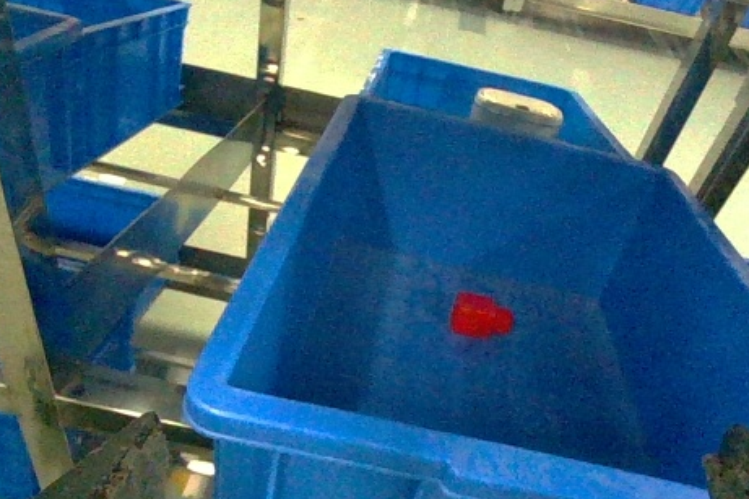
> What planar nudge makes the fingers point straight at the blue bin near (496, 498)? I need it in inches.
1.4 inches to the right and 5.4 inches down.
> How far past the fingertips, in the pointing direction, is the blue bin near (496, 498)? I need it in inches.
Around 4.4 inches to go.
